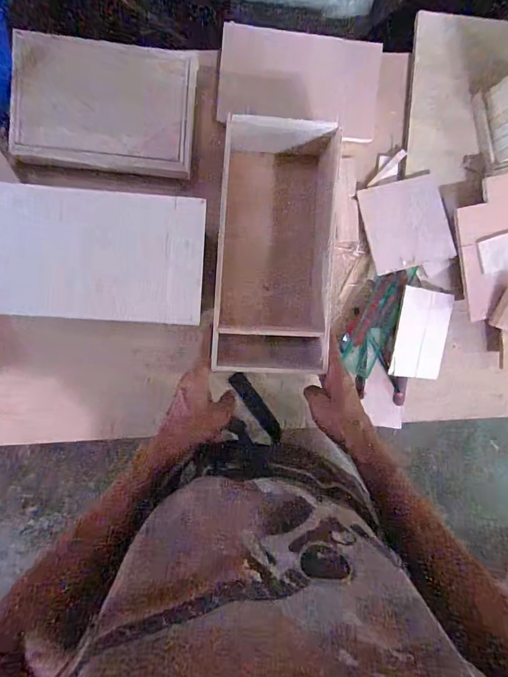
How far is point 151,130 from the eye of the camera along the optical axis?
0.487 metres

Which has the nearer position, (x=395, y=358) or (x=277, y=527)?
(x=277, y=527)

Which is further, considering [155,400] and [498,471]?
[498,471]

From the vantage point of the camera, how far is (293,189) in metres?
0.562

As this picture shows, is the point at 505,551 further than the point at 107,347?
Yes

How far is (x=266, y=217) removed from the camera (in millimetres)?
565

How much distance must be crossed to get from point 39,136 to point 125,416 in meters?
0.378

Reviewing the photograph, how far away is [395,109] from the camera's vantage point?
0.566 metres

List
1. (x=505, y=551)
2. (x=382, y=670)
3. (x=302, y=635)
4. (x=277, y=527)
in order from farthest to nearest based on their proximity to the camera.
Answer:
(x=505, y=551)
(x=277, y=527)
(x=302, y=635)
(x=382, y=670)

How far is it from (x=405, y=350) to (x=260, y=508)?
33.5 centimetres

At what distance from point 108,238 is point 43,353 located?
9.37 inches

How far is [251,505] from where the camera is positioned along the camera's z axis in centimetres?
34.2

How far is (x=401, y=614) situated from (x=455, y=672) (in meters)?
0.039

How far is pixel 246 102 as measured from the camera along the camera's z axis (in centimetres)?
55.0

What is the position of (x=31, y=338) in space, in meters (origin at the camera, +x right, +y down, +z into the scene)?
(-0.312, 0.000, 0.556)

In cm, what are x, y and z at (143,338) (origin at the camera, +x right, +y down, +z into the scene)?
(-15.8, 0.0, 57.1)

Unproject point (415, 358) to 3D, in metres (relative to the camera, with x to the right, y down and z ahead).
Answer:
(0.233, 0.029, 0.572)

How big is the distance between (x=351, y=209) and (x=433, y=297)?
16.9 centimetres

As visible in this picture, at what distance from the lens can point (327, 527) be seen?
1.046 feet

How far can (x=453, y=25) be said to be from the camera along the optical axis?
563 mm

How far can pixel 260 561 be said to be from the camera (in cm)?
28.7

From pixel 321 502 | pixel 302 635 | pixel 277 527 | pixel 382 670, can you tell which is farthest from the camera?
pixel 321 502

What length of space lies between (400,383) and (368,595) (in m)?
0.359
